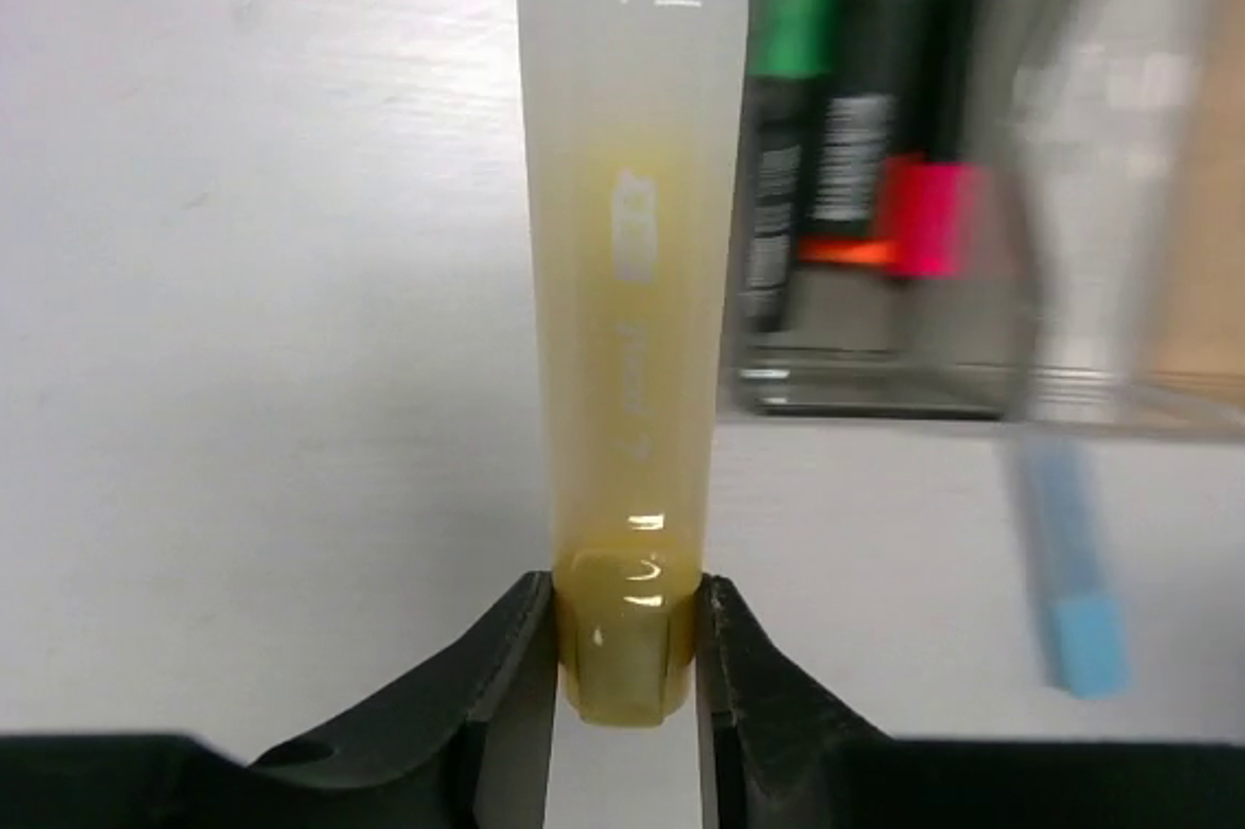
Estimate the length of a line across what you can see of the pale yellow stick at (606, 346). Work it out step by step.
Actual span ≈ 2.4 cm
Edges: (539, 346), (718, 346)
Apparent span = 718 - 539 = 179 px
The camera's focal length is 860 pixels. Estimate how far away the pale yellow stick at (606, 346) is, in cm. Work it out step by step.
Distance = focal length · actual span / apparent span = 860 · 2.4 / 179 = 11.5 cm
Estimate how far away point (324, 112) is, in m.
0.24
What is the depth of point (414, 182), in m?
0.26
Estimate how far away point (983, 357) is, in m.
0.30
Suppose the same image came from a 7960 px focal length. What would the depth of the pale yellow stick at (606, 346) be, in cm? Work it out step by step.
Distance = focal length · actual span / apparent span = 7960 · 2.4 / 179 = 106.7 cm
